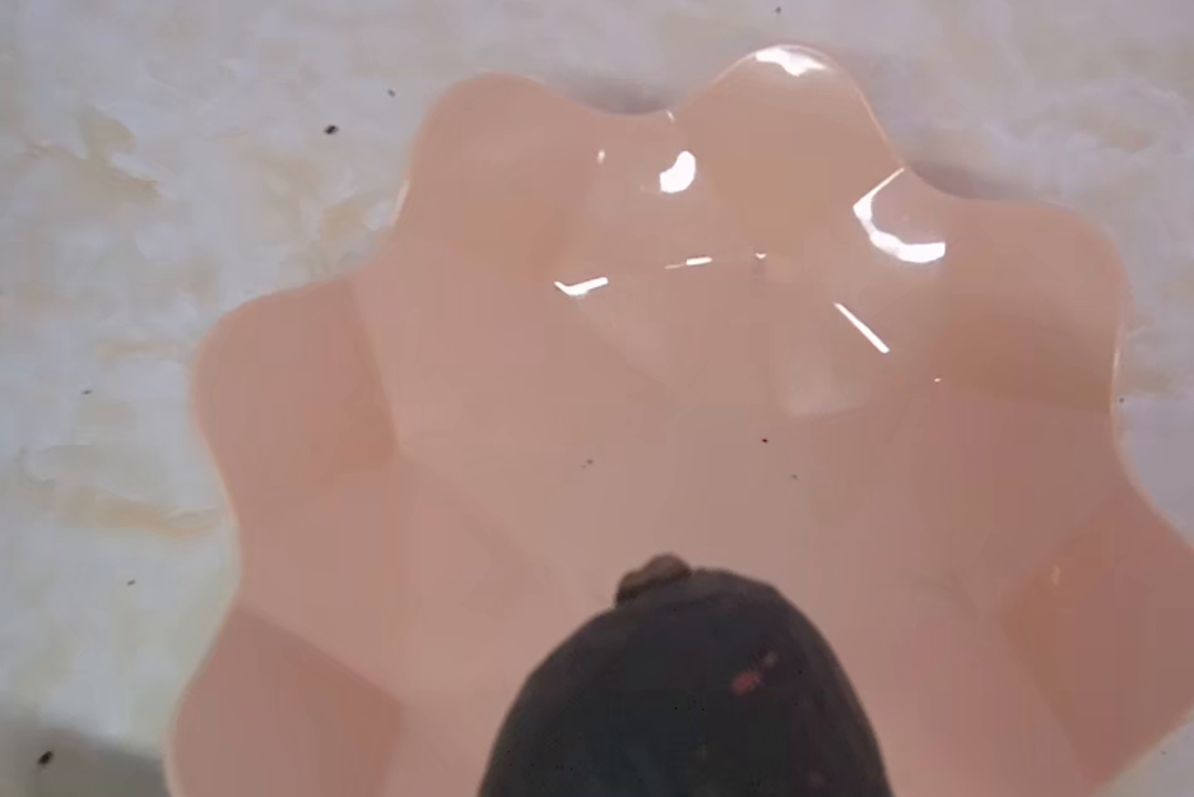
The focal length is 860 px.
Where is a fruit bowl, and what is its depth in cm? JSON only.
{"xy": [677, 330], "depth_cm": 27.7}
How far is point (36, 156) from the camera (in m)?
0.313
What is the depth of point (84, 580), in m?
0.265
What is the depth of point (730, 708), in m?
0.075
